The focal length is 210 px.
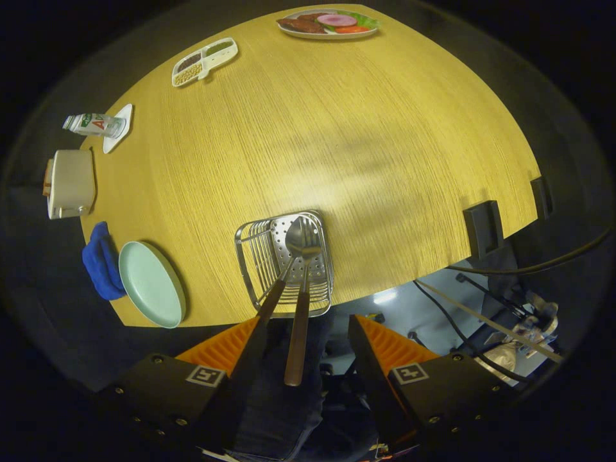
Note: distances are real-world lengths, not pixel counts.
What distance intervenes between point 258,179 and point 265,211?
5.1cm

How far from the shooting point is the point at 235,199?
0.28m

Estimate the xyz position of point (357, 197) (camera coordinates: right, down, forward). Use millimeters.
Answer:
(62, -48, 254)

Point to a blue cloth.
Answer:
(101, 260)

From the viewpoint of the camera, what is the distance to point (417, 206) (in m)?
0.24

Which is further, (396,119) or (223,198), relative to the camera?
(223,198)

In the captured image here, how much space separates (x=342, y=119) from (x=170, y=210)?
0.31 m

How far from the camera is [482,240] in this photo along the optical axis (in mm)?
211

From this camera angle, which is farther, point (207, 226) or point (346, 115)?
point (207, 226)

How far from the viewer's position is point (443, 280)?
0.91 meters

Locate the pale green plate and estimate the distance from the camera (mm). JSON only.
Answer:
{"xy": [153, 285], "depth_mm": 328}

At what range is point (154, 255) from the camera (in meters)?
0.29

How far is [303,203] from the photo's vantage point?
26.7 cm

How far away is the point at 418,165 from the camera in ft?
0.77

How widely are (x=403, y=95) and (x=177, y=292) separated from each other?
503 mm

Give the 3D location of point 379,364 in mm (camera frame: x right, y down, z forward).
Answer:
(34, 72, 76)

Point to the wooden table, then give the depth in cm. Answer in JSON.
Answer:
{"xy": [342, 128], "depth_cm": 24.3}

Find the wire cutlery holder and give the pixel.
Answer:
[284,264]

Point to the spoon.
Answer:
[274, 297]

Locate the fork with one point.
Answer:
(299, 328)

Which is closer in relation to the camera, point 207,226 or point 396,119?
point 396,119

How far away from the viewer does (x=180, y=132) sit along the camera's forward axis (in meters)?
0.28

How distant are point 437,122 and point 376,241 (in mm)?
217
